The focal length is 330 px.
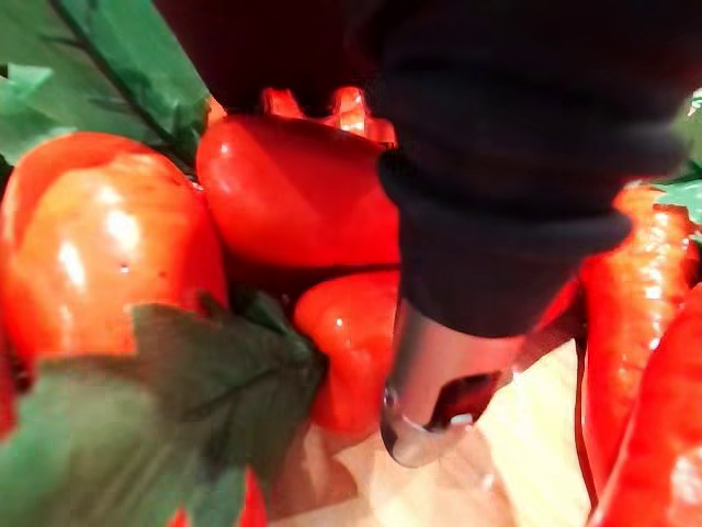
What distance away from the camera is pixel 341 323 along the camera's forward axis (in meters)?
0.10

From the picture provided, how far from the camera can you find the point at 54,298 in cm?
8.1

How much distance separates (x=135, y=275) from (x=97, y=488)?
4.9 cm

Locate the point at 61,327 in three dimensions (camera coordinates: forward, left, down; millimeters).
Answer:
(80, 72, 13)

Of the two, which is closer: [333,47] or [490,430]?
[333,47]

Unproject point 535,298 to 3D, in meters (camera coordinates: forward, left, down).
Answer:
(0.061, -0.032, 0.004)

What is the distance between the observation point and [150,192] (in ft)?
0.31

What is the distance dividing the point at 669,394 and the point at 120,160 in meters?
0.18

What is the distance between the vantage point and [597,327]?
13.1 cm

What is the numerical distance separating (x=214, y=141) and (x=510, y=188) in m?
0.08

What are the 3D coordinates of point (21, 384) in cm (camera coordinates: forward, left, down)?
(7.8, 8.0, 2.6)

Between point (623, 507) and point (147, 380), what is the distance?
0.13m

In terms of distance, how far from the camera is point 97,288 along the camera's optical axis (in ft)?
0.27

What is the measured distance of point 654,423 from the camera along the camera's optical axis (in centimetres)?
10.0

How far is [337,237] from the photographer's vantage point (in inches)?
4.05

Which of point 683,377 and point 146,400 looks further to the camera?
point 683,377

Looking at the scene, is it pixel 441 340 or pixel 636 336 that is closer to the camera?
pixel 441 340

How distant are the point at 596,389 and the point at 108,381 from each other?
0.15 meters

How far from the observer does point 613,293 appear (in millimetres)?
132

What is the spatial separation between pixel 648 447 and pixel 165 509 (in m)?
0.13

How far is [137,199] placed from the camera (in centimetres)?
9.2
